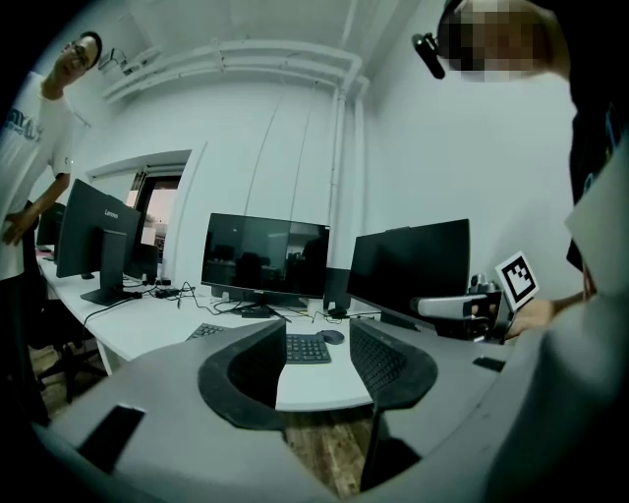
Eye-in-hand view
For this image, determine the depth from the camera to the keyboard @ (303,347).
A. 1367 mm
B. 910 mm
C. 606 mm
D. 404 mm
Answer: D.
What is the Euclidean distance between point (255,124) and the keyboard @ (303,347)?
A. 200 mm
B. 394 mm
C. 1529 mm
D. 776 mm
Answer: C.
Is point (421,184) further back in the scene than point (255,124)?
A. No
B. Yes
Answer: A.
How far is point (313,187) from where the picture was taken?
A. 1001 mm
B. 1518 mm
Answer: A.
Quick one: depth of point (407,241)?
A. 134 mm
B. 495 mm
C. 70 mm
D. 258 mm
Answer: B.
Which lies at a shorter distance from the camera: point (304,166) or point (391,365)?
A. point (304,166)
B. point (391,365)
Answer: B.
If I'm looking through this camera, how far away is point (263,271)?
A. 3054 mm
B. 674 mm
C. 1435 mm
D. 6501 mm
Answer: B.
